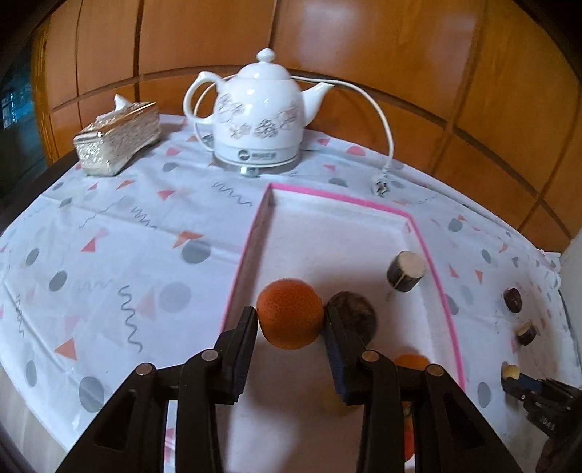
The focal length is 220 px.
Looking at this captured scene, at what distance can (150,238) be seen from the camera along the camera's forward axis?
0.21 m

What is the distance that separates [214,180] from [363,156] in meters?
0.28

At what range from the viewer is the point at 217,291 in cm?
18.6

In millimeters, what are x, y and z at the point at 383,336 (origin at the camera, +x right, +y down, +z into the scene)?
(81, 72, 172)

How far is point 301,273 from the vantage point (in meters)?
0.21

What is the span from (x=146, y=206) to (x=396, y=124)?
1.509 feet

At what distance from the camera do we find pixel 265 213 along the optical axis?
0.804ft

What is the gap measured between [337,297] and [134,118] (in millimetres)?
448

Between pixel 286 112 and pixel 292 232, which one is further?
pixel 286 112

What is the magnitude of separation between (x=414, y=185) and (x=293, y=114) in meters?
0.29

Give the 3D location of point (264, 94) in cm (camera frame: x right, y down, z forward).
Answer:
(-3.3, -21.5, 24.6)

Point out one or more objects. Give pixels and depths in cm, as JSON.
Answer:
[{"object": "dark round fruit", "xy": [358, 313], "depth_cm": 15.4}, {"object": "orange", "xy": [290, 314], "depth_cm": 10.4}, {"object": "white kettle", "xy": [260, 113], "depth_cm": 25.7}, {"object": "pink-rimmed tray", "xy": [397, 315], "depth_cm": 18.8}]

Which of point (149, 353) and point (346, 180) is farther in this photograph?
point (346, 180)

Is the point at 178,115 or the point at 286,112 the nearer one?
the point at 286,112

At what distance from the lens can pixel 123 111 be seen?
27.0 cm

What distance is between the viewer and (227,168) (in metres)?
0.33

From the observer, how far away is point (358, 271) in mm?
218

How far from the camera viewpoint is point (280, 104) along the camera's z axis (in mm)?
258
